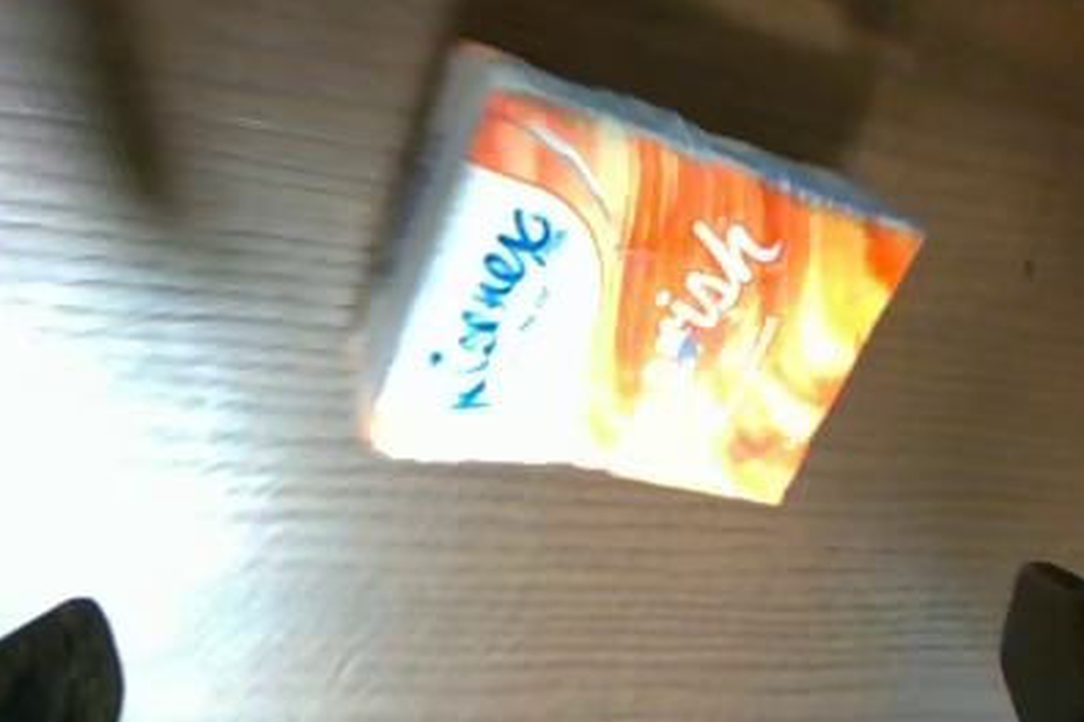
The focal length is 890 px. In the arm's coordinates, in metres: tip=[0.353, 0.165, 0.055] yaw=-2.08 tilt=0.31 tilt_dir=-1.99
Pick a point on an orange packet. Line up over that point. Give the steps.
Orange packet: pixel (640, 273)
Where the gripper would land: (458, 479)
Error right in the picture ≈ 0.026 m
Error up in the picture ≈ 0.029 m
Picture right, in the arm's axes = (cos(yaw), sin(yaw)) = (cos(-2.08), sin(-2.08)) = (-0.487, -0.873)
Picture up, in the arm's axes = (-sin(yaw), cos(yaw)) = (0.873, -0.487)
Move = error right * picture right + error up * picture up = 0.026 * (-0.487, -0.873) + 0.029 * (0.873, -0.487) = (0.013, -0.037) m
Target = tip + move = (0.353, 0.165) + (0.013, -0.037) = (0.366, 0.128) m
Length of the move = sqrt(0.013^2 + (-0.037)^2) = 0.039 m
Lined up to begin with (within 0.02 m)? 0.039 >= 0.02, so no
